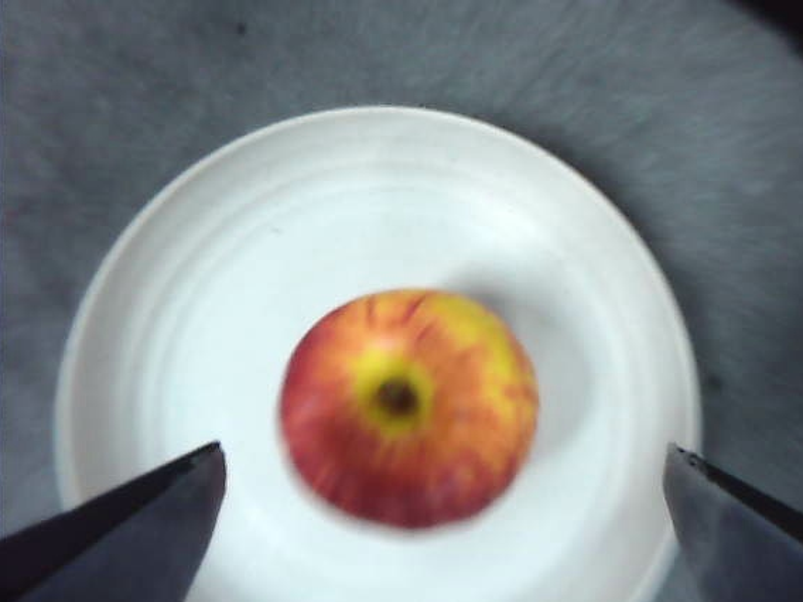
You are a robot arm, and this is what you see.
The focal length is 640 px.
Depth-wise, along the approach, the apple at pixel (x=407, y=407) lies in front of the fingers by 2.1 cm.
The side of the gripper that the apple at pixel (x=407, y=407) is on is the left.
